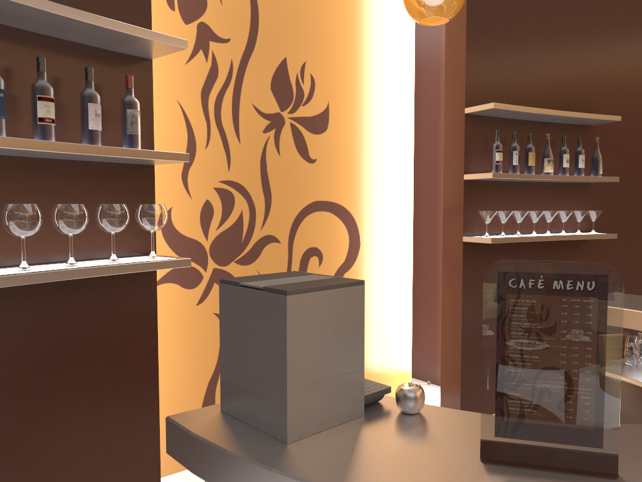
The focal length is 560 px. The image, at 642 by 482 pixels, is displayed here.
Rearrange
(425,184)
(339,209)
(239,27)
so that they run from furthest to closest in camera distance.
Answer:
(425,184) → (339,209) → (239,27)

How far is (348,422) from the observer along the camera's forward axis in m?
1.35

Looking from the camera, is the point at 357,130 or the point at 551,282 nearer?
the point at 551,282

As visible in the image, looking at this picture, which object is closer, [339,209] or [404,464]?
[404,464]

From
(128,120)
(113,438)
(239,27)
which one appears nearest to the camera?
(128,120)

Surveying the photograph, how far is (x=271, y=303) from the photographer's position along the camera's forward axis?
4.07 feet

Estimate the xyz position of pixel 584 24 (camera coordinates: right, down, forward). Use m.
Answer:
(2.00, -1.65, 4.23)

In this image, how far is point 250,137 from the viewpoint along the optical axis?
3.59m

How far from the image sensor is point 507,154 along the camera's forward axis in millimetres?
3986

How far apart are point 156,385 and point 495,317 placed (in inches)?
69.7

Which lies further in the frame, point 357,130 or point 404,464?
point 357,130

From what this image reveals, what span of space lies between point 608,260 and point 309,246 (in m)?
2.45

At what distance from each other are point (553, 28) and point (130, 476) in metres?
4.01

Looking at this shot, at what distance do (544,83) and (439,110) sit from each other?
98 centimetres

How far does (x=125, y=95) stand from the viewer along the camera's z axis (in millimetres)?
2279

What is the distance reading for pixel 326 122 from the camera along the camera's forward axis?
398 centimetres

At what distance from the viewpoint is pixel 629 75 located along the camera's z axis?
4421 millimetres

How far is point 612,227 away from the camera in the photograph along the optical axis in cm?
446

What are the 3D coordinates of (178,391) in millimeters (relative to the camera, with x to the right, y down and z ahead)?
(-863, 909, 3364)

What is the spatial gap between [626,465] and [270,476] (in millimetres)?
716

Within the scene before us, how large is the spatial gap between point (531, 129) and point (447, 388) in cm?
198

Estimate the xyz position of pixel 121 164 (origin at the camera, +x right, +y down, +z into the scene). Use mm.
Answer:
(-817, -315, 2281)

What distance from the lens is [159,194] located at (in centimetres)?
323
